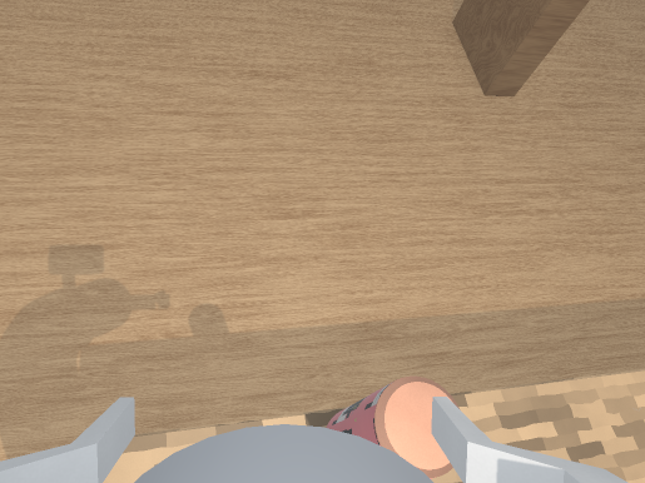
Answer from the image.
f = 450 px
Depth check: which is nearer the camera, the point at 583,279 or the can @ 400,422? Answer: The can @ 400,422
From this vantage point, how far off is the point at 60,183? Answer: ~120cm
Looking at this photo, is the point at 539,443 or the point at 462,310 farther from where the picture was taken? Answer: The point at 462,310
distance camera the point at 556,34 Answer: ~157cm
